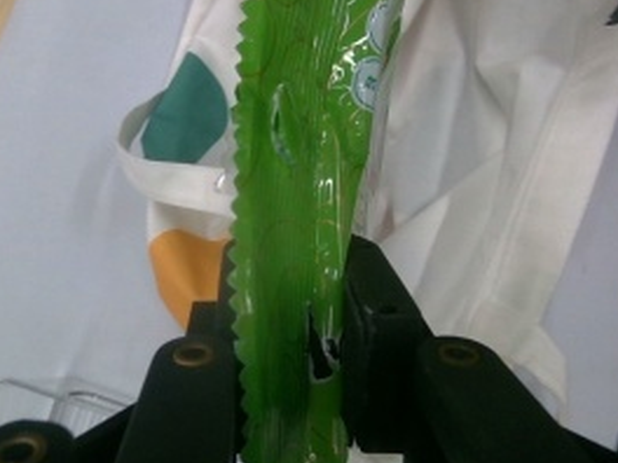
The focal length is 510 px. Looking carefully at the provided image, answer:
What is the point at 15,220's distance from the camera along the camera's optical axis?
1.146 ft

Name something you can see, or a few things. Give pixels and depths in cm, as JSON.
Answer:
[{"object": "pouch", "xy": [303, 197], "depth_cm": 8.8}]

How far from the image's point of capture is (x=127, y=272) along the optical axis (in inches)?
13.48

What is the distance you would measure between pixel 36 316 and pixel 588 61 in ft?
1.240

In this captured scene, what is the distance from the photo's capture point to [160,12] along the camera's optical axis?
0.394 m

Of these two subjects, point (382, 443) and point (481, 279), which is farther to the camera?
point (481, 279)

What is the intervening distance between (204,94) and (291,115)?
0.283 meters

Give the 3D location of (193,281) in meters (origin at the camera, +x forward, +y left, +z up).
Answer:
(0.279, 0.065, -0.028)

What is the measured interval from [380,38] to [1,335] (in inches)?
13.43

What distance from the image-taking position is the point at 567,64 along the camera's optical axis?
0.312m

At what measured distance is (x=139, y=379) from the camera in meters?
0.322

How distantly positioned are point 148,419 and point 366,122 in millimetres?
65

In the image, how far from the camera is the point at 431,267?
12.50 inches

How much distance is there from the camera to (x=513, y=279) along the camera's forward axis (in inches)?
10.79

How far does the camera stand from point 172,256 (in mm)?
280

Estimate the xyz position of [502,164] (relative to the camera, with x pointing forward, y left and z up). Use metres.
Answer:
(0.331, -0.118, 0.041)

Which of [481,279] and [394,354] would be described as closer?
[394,354]

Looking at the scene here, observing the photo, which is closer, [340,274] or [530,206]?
[340,274]
